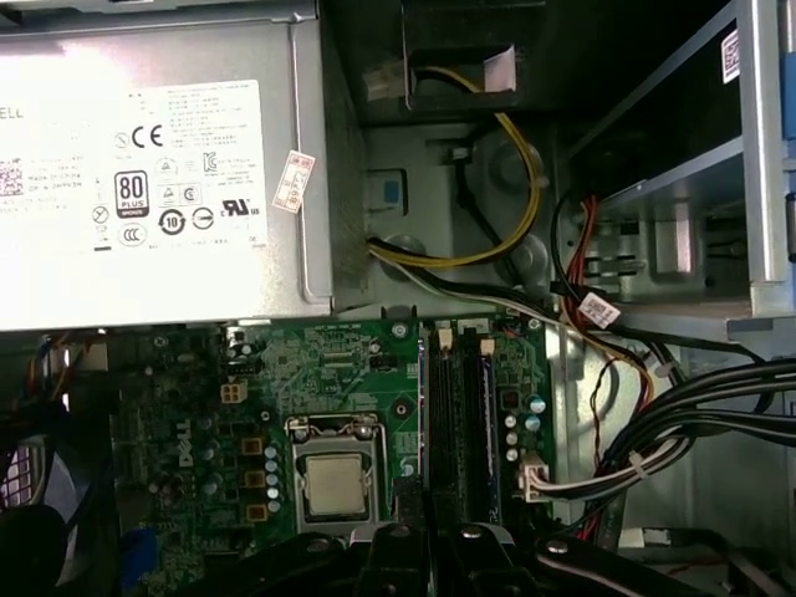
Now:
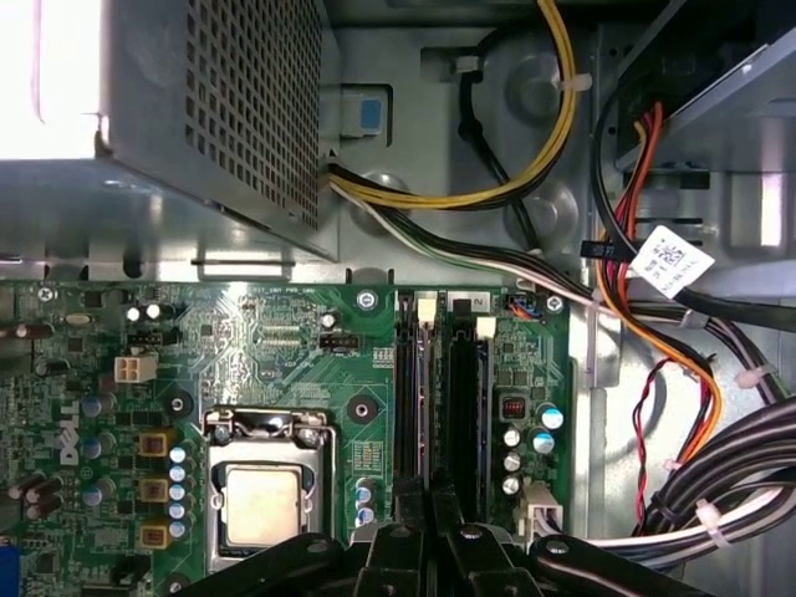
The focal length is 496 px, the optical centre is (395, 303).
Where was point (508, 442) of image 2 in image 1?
[508, 424]
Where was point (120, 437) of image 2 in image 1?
[223, 443]
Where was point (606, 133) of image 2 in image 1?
[563, 199]
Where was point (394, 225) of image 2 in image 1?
[417, 276]
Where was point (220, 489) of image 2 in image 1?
[303, 474]
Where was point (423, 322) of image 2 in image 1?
[443, 346]
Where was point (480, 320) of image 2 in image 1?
[483, 341]
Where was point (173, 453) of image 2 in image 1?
[267, 451]
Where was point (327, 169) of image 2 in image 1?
[367, 241]
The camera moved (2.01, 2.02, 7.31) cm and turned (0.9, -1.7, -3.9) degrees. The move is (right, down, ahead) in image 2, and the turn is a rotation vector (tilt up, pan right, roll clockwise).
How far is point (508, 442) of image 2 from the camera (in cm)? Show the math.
Same point in image 1: (508, 424)
Lens distortion: small
Without the rotation = (508, 424) rotated by (-0.9, 1.7, 3.9) degrees = (515, 441)
Shift in x = 515 - 508 = 7 px, too small to triangulate
Depth by eye ≈ 18.0 cm
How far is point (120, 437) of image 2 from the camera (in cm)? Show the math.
Same point in image 1: (223, 443)
Lens distortion: small
Without the rotation = (223, 443) rotated by (-0.9, 1.7, 3.9) degrees = (229, 439)
Shift in x = 229 - 120 = 109 px
Pixels from centre = 229 - 395 = -166 px
Depth = (focal length · move right - pixels from centre · move ahead) / shift = (496 · 2.01 - (-166) · 7.31) / 109 = (996.96 - (-1213.46)) / 109 = 2210.42 / 109 = 20.3 cm
